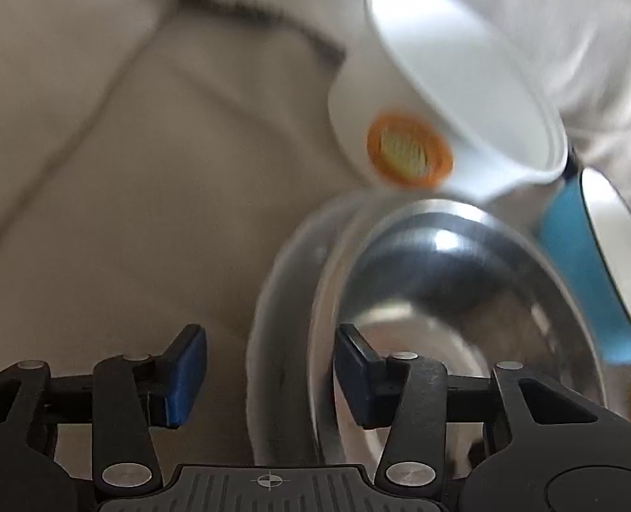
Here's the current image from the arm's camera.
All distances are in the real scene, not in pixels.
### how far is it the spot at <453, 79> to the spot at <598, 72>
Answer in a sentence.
The distance from the spot at <453, 79> to the spot at <598, 72> is 24.8 cm.

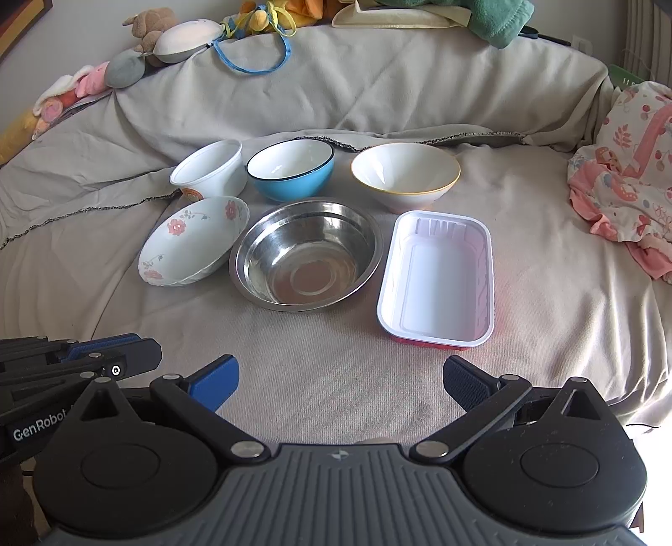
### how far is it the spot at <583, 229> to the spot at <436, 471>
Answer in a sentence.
The distance from the spot at <583, 229> to the spot at <436, 471> is 50.4 cm.

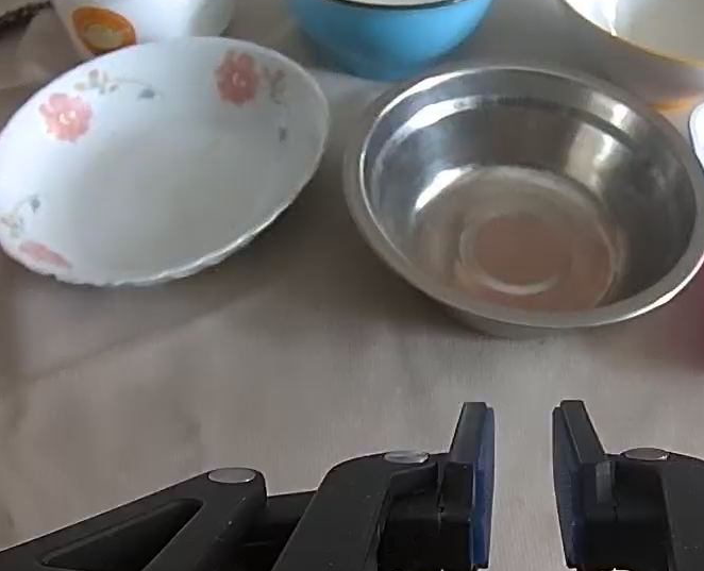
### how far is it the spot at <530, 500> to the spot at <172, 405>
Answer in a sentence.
The distance from the spot at <530, 500> to the spot at <172, 405> is 15.5 cm.

